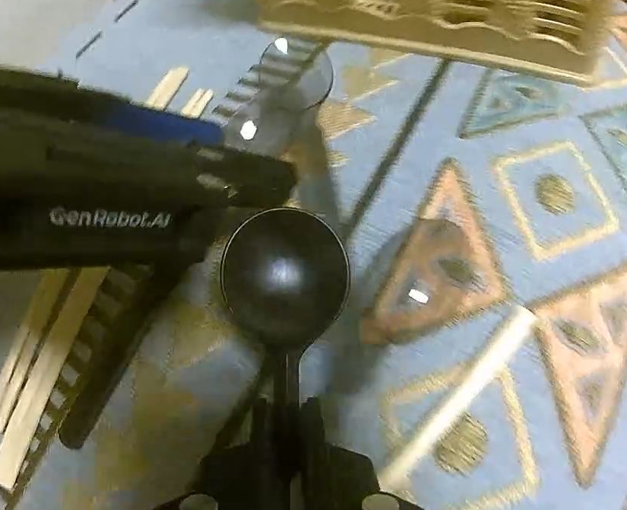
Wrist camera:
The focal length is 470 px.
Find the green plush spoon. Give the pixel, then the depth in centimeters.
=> No green plush spoon in this image
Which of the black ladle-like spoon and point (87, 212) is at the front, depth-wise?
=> point (87, 212)
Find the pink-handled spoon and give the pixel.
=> Can't see any pink-handled spoon
